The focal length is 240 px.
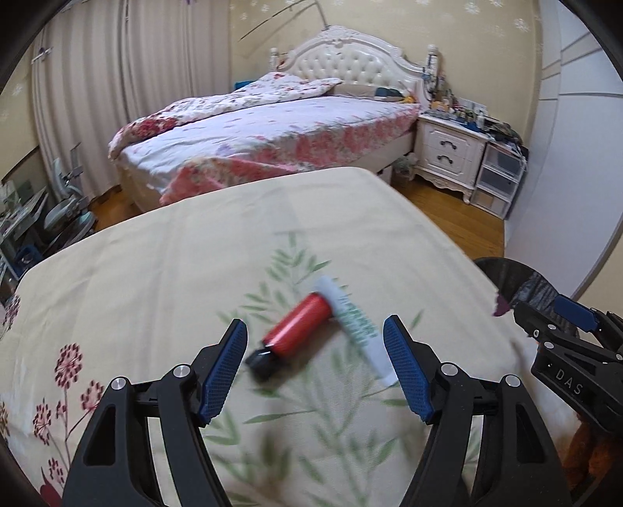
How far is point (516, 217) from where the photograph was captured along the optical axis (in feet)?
3.69

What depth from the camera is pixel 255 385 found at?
5.49 inches

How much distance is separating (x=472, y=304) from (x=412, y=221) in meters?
0.12

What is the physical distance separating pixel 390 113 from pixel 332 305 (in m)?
1.36

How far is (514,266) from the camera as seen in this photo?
1.017 feet

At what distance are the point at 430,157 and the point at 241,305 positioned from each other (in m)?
1.80

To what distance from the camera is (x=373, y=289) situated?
196mm

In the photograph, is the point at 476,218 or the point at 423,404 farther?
the point at 476,218

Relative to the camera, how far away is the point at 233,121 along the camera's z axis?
81.7 centimetres

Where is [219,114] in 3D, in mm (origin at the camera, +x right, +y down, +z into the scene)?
(-540, -835, 1090)

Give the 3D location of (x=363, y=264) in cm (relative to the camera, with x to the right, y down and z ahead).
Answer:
(4.5, 0.2, 21.8)

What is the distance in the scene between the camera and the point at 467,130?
3.948ft

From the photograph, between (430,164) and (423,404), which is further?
(430,164)

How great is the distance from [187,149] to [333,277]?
24.27 inches

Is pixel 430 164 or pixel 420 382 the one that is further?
pixel 430 164

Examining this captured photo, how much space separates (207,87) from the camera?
7.020 feet

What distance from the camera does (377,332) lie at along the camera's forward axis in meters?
0.17

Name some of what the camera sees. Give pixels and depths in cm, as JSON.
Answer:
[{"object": "black cap", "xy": [263, 363], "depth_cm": 13.5}, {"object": "cream flowered tablecloth", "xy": [164, 273], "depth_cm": 21.3}]
